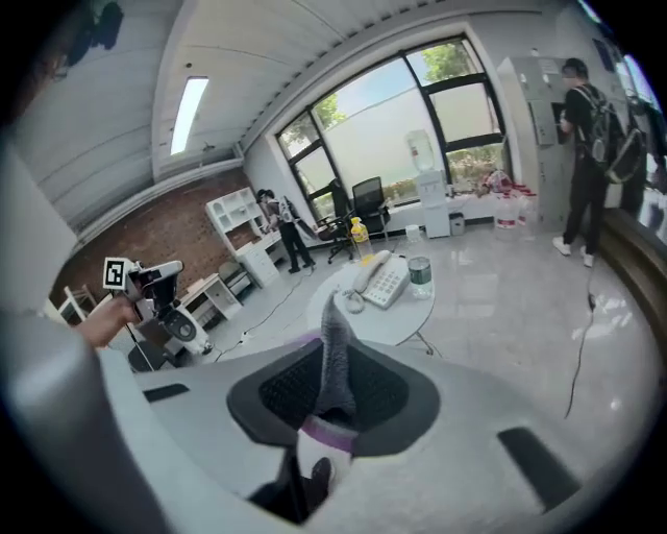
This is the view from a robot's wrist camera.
<question>Depth estimate for the table at (381, 320), please. Report lengths in millimeters. Leave out the unit.</question>
<answer>455</answer>
<question>Estimate depth: the surface at (401, 302). Report lengths in millimeters. Leave out the unit.</question>
<answer>475</answer>
<question>Point to the phone, then give the depth in millimeters.</question>
<answer>(385, 280), 540 mm</answer>
<question>Figure out whether the surface at (440, 306) or the surface at (274, 333) is nearer the camera.</question>
<answer>surface at (440, 306)</answer>
